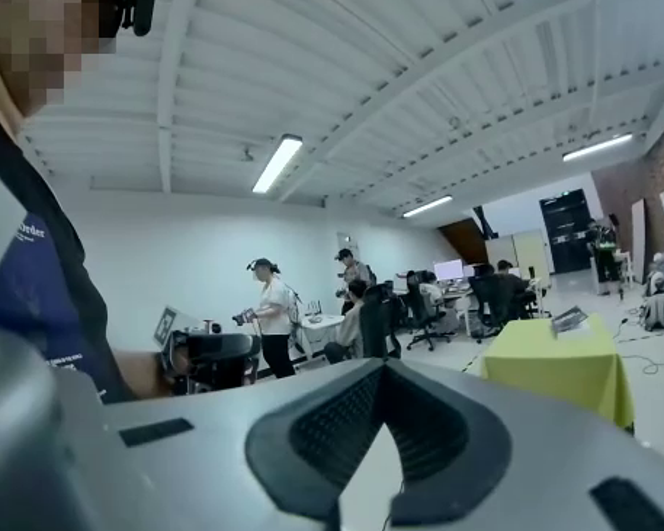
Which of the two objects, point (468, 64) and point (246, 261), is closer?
point (468, 64)

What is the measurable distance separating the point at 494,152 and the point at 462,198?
5.985 feet

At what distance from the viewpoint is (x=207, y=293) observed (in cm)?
295.3

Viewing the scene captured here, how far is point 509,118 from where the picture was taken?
1819 mm

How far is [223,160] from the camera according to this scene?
8.694 feet

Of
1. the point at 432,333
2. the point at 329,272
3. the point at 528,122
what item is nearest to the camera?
the point at 528,122

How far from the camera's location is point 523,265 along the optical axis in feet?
15.418

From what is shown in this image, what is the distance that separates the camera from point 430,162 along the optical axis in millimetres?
2851

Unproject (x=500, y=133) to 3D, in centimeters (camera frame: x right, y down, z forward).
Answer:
(202.2, -168.4, 196.1)

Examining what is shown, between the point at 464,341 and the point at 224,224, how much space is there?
397.7 centimetres

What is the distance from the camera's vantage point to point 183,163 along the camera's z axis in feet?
8.317

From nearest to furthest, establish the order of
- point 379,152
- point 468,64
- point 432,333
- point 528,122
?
point 468,64, point 528,122, point 379,152, point 432,333

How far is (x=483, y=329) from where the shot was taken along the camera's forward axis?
2.752 meters

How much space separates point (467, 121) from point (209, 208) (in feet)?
12.152

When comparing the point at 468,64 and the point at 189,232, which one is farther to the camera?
the point at 189,232

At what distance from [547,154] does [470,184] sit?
1.598 meters

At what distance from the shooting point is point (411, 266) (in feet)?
16.904

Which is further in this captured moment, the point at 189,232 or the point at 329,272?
the point at 329,272

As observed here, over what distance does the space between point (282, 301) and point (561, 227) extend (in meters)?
8.606

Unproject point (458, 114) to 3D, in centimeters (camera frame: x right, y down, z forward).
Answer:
(137.2, -176.2, 193.2)

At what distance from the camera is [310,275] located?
12.376ft

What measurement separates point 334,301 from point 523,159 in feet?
14.233

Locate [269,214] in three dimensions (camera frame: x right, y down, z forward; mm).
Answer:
(-1039, -823, 3611)
